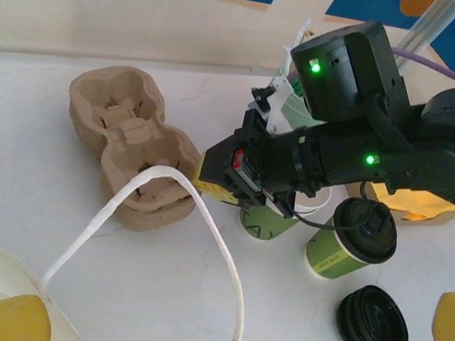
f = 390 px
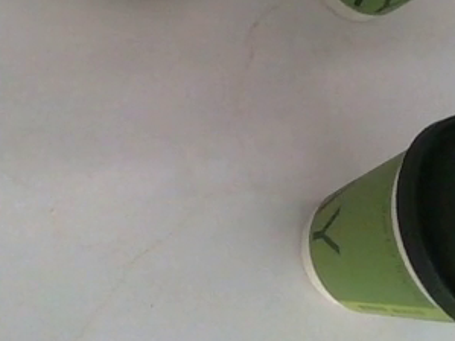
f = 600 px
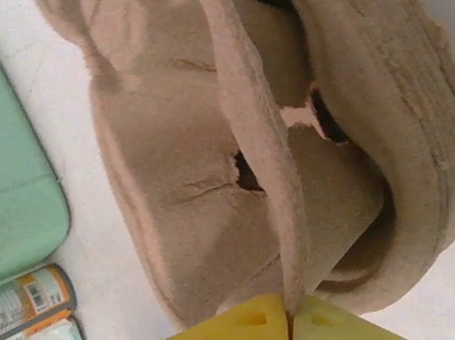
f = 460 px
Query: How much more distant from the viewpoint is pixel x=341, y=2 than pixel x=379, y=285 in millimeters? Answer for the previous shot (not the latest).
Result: 108 mm.
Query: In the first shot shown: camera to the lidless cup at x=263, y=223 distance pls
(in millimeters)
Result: 493 mm.
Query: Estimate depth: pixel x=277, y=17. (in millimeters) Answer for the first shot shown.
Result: 708 mm.
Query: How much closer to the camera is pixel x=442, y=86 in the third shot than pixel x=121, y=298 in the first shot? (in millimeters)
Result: 326 mm.
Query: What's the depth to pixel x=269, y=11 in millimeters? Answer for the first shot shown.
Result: 691 mm.
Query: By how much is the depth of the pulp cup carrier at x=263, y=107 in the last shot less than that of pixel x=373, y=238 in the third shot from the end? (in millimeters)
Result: 381 mm.
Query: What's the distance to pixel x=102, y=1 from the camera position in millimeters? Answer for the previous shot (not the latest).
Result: 318 mm.
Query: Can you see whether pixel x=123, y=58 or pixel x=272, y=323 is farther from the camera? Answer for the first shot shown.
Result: Pixel x=123, y=58.
